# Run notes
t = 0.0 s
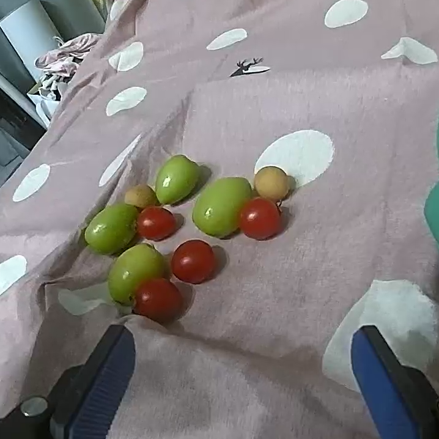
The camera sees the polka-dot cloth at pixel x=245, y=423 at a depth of 157 mm.
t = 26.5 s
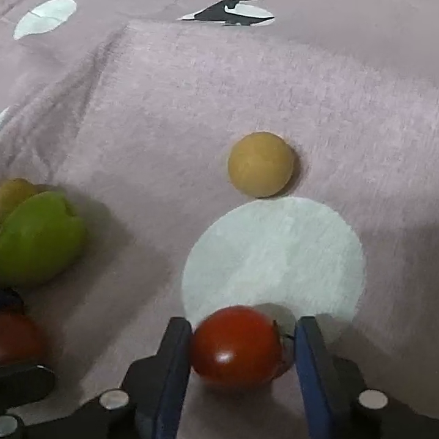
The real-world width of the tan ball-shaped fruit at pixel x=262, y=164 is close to 29 mm.
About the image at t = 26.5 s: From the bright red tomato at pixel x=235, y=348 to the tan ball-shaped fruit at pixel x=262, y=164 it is 70 mm.
